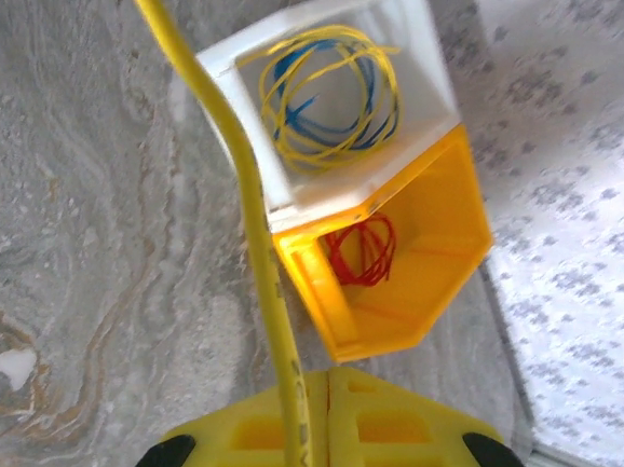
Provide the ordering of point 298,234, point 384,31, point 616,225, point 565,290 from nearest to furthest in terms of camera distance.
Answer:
1. point 298,234
2. point 384,31
3. point 616,225
4. point 565,290

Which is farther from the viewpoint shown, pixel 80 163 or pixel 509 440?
pixel 509 440

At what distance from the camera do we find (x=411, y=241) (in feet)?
1.40

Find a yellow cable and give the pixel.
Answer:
[260, 250]

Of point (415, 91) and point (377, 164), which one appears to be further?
point (415, 91)

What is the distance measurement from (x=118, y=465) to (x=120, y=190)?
16.8 cm

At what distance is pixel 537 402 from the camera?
2.095 feet

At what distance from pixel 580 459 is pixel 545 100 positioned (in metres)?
0.58

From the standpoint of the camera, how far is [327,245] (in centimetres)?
34.6

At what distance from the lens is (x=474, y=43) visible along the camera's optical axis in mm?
400

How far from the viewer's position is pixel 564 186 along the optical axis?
420mm

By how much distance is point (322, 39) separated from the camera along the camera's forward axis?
0.961 ft

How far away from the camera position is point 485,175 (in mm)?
474

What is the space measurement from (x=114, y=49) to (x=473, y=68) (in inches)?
12.94

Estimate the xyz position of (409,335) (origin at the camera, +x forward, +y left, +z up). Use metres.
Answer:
(0.316, -0.074, -0.077)

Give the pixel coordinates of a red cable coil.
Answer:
(364, 250)

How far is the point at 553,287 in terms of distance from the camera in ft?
1.63

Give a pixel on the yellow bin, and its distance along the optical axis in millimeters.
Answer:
(442,261), 383 millimeters

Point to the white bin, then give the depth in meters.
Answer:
[409, 24], 0.318 meters

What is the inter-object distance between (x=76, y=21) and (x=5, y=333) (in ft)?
0.57

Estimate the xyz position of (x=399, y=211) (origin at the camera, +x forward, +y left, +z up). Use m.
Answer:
(0.413, -0.087, 0.021)
